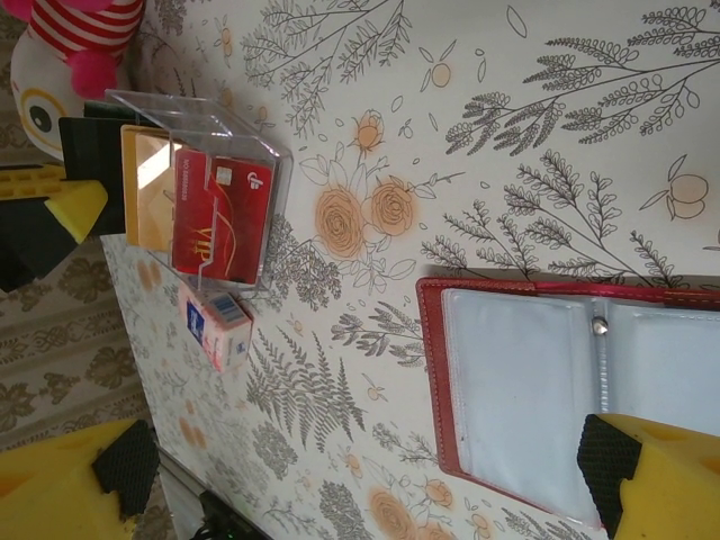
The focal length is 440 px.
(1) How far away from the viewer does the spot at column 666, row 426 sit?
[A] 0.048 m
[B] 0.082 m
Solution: [B] 0.082 m
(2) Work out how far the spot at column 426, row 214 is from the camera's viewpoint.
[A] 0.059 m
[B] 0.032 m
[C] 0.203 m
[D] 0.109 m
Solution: [C] 0.203 m
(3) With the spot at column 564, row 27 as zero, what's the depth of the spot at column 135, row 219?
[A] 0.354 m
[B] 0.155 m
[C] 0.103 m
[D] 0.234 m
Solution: [B] 0.155 m
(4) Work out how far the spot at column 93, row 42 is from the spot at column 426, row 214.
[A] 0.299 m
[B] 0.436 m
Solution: [A] 0.299 m
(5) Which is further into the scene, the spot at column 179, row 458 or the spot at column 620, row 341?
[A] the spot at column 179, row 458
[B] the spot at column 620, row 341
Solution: [A] the spot at column 179, row 458
